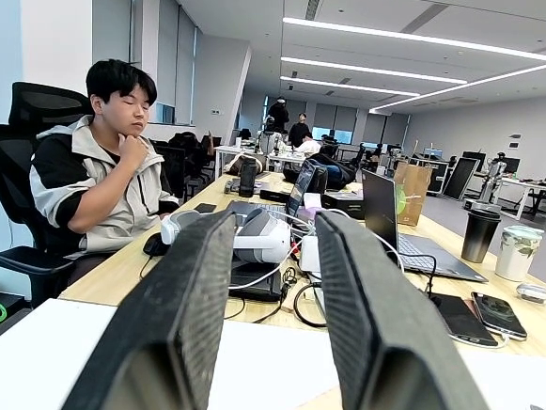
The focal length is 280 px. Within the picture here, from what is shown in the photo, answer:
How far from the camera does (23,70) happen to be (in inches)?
47.07

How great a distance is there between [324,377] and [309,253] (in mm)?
283

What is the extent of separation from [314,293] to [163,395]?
0.584 m

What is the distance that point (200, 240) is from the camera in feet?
0.241

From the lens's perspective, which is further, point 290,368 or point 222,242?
point 290,368

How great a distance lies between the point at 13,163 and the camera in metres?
0.944

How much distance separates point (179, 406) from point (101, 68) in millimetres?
1166

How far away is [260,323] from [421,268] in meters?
0.542

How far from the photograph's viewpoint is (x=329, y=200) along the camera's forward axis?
1294 mm

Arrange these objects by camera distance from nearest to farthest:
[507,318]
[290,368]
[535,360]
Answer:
[290,368]
[535,360]
[507,318]

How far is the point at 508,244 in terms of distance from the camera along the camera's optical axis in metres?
0.825

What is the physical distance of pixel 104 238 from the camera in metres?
0.947

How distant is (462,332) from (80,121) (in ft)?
4.061

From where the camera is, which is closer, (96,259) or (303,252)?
(303,252)

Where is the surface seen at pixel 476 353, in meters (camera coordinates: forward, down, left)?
(0.480, 0.254, -0.350)

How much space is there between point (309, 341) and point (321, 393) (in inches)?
3.83

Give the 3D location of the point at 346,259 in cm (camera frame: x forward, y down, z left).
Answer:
(6.8, 1.3, -1.8)

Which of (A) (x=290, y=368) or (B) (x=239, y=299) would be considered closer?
(A) (x=290, y=368)

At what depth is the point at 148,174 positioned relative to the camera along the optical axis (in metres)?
1.119

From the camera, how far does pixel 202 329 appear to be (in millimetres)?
65

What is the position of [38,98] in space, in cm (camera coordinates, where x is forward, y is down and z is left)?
(104.6, -38.6, 85.1)

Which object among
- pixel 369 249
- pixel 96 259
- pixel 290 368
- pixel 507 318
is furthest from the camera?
pixel 96 259

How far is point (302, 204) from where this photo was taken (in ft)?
3.777
